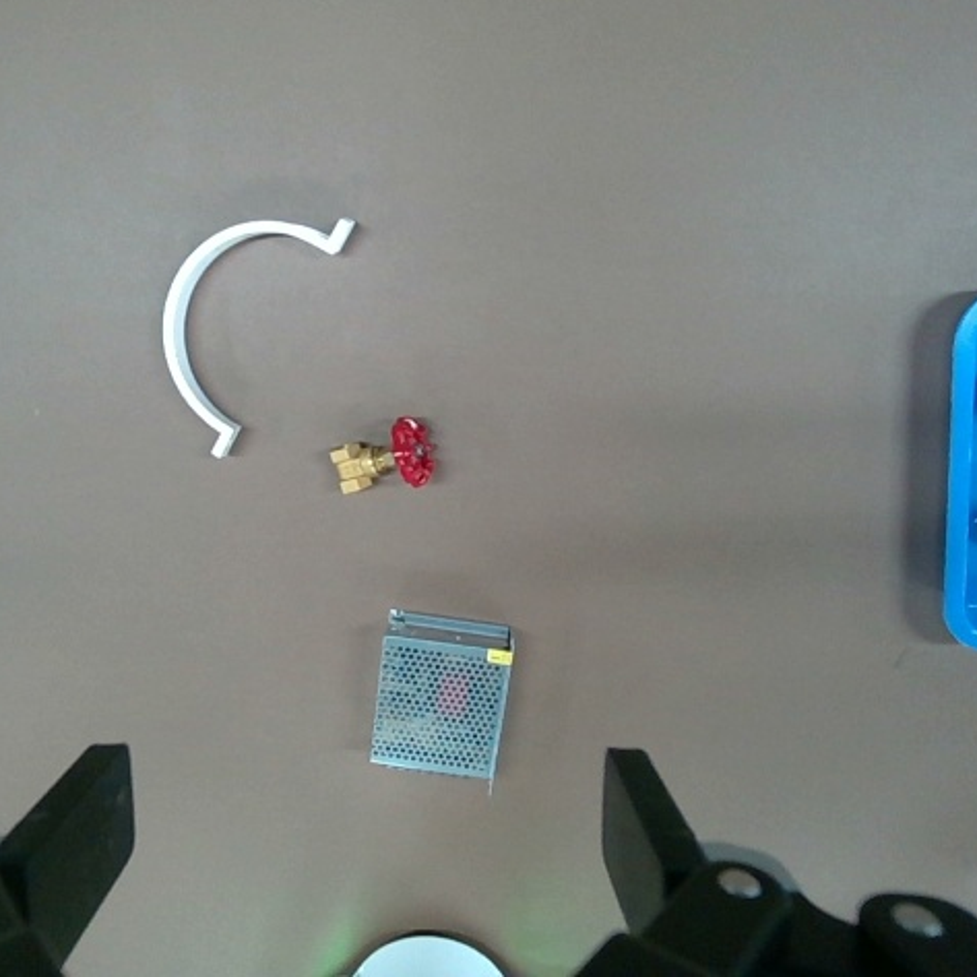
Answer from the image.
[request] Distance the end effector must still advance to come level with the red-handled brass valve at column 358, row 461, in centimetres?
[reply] 43.7 cm
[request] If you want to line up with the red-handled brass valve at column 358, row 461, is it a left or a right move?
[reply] left
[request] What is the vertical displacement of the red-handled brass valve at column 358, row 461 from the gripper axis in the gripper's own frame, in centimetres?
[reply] 4.5 cm up
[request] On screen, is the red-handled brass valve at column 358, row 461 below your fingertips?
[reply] no
